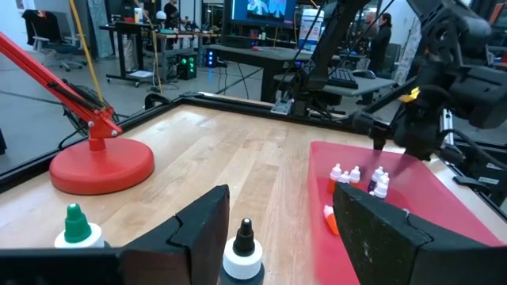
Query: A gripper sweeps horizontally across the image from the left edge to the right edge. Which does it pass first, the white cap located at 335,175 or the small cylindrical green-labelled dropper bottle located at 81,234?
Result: the small cylindrical green-labelled dropper bottle
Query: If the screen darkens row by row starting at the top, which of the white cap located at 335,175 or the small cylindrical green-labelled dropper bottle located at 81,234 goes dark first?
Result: the white cap
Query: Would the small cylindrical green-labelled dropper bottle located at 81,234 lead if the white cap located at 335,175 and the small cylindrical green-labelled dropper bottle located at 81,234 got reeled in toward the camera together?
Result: yes
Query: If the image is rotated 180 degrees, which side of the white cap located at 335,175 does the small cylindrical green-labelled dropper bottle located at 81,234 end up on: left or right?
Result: right
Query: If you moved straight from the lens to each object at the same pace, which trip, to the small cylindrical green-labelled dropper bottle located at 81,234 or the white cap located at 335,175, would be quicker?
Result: the small cylindrical green-labelled dropper bottle
